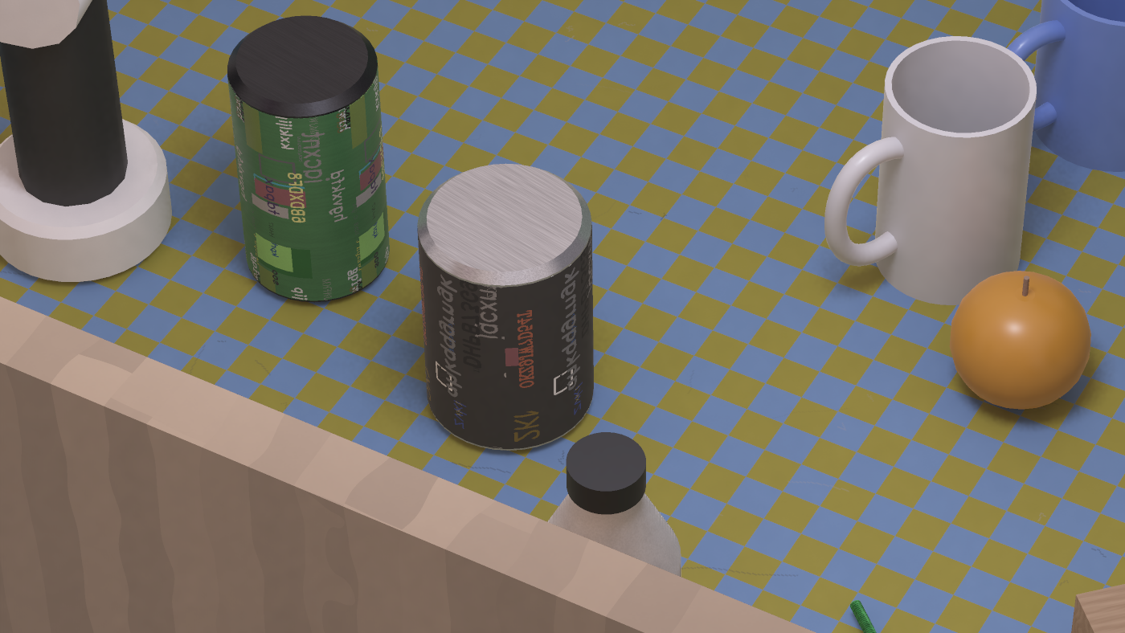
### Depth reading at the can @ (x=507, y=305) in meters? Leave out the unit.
1.60

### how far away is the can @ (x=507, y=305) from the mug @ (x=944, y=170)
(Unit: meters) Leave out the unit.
0.21

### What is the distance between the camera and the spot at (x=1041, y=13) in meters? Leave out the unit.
1.76

